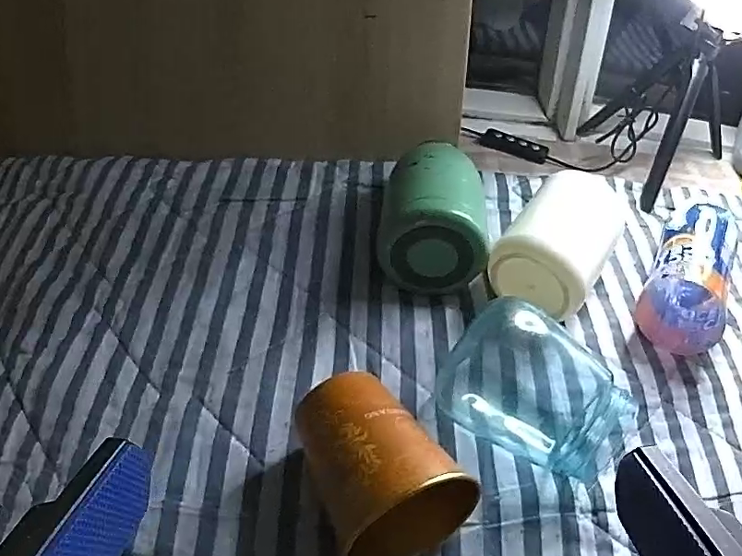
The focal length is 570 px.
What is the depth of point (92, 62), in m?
0.471
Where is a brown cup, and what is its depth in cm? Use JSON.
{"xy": [393, 495], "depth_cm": 22.6}
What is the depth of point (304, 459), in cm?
30.6
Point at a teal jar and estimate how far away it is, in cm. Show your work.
Location: (435, 233)
Edge pixels: (381, 218), (484, 218)
Size in the image = 484 − 381 = 103 px
Actual size ≈ 6.9 cm
Distance from the camera = focal length × actual size ÷ size in the image = 570 × 6.9 ÷ 103 = 38.2 cm
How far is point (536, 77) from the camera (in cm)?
61.2
